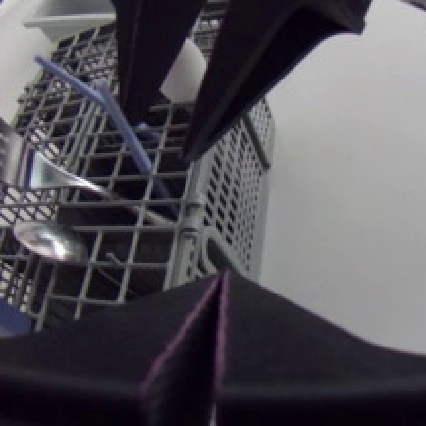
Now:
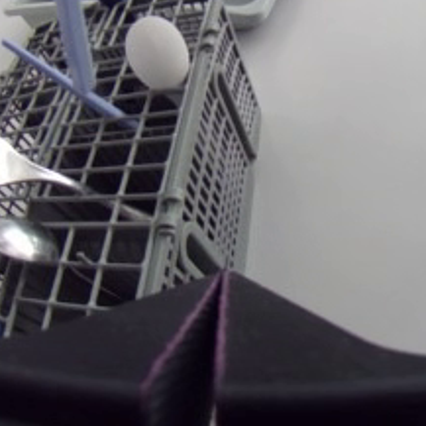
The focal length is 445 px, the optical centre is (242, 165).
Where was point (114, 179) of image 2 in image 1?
[140, 186]
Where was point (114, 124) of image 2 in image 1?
[138, 135]
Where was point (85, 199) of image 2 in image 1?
[111, 204]
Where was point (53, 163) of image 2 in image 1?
[81, 171]
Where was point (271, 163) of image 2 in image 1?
[285, 172]
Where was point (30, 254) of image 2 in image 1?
[61, 254]
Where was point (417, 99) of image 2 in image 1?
[424, 109]
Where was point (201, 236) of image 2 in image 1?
[219, 240]
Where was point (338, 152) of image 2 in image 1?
[348, 160]
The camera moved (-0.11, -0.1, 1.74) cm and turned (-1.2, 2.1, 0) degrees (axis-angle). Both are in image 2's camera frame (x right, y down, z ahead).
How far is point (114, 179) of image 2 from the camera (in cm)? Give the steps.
Same point in image 1: (140, 186)
Lens distortion: small
Without the rotation = (140, 186) rotated by (1.2, -2.1, 0) degrees = (123, 177)
Disparity in x = 123 − 114 = 9 px, too small to triangulate
Estimated depth ≈ 19.5 cm
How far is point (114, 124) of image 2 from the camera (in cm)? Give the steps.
Same point in image 1: (138, 135)
Lens distortion: small
Without the rotation = (138, 135) rotated by (1.2, -2.1, 0) degrees = (120, 125)
Disparity in x = 120 − 114 = 6 px, too small to triangulate
Estimated depth ≈ 20.4 cm
